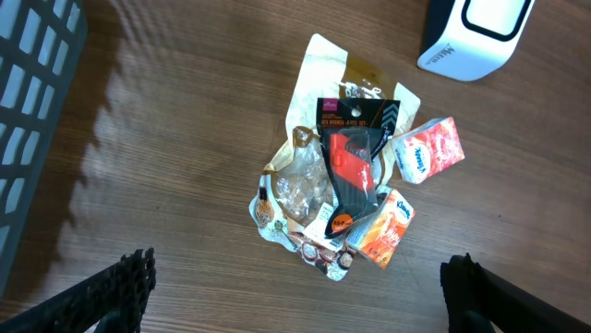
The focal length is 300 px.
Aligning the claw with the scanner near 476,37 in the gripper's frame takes 18.8 cm right and 5.7 cm up.
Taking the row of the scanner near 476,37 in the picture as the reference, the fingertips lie below it.
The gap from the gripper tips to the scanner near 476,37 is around 33.1 cm.
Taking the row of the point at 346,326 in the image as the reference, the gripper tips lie above it.
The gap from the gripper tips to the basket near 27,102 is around 23.0 cm.
